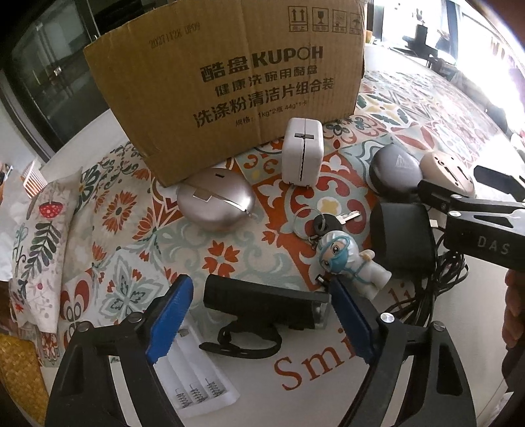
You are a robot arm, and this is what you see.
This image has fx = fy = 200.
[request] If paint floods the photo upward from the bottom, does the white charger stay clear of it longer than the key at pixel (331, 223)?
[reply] yes
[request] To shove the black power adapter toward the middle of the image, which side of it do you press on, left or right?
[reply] right
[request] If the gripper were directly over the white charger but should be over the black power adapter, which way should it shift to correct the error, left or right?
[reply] right
